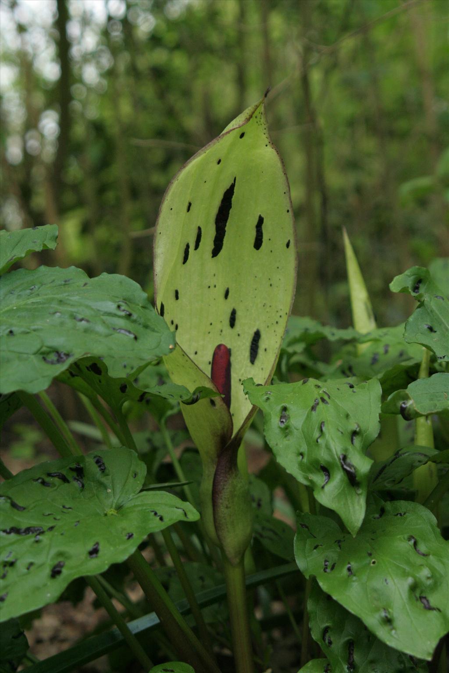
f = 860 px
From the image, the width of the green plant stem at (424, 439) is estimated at 10mm.
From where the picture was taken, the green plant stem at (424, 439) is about 492mm away.
